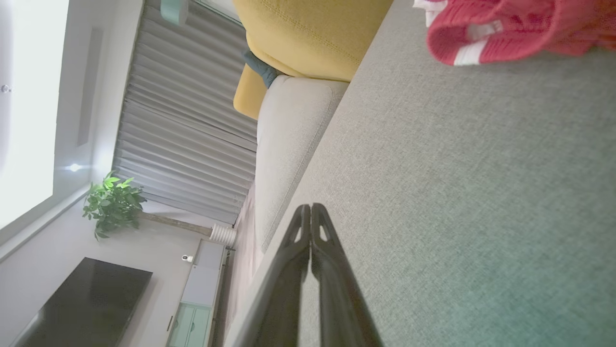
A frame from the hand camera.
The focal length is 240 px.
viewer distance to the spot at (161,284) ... 2.70 m
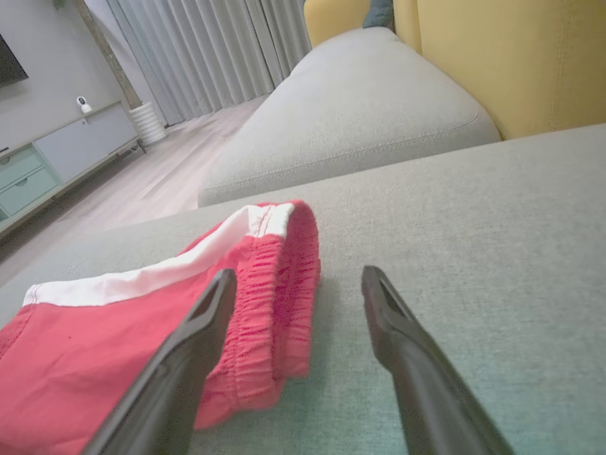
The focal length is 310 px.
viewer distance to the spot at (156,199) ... 1.75 m
